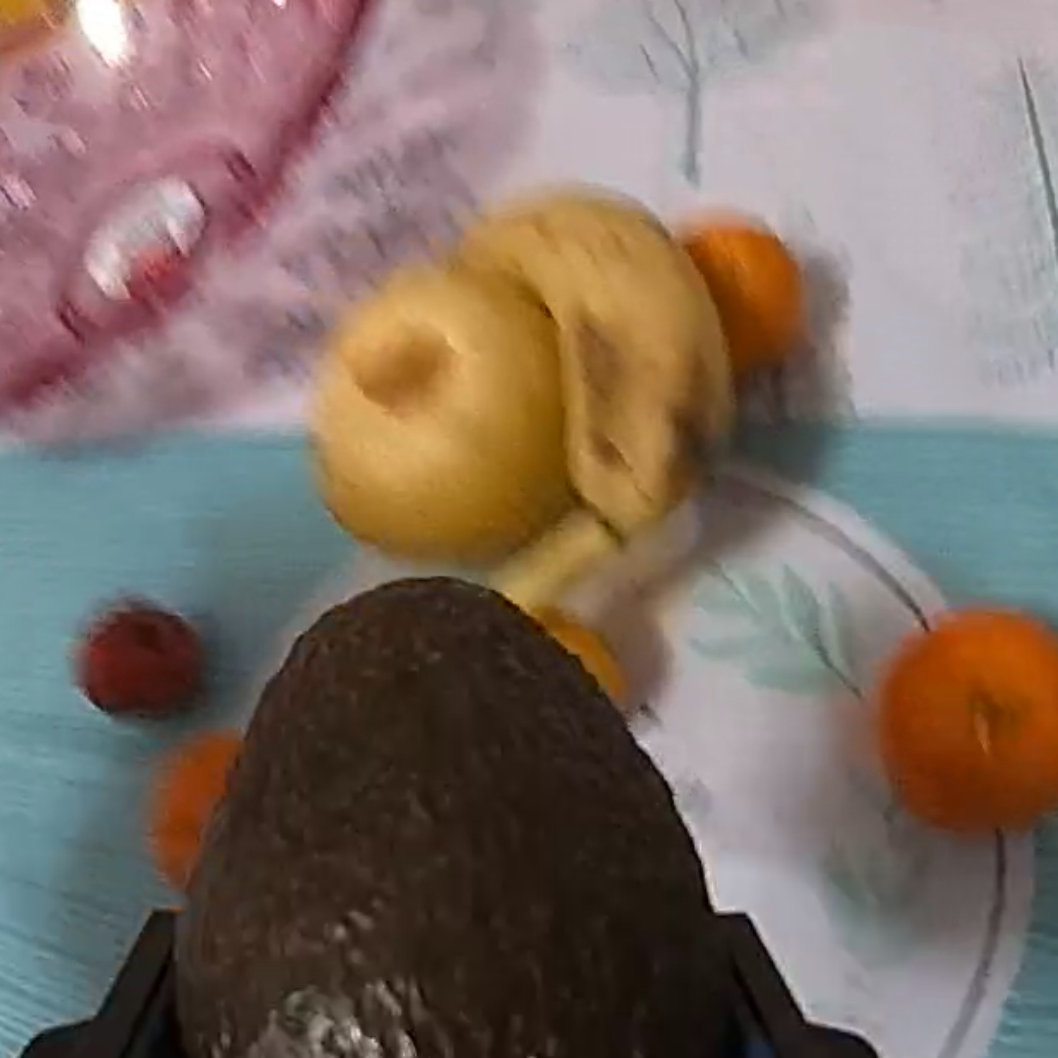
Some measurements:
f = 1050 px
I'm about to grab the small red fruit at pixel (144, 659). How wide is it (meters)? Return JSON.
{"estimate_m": 0.035}
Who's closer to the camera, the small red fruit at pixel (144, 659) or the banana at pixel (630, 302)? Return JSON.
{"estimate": "banana"}
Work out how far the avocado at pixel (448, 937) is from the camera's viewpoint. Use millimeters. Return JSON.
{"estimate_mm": 92}
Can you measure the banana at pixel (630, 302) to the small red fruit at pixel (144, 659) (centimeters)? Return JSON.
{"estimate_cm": 15.9}
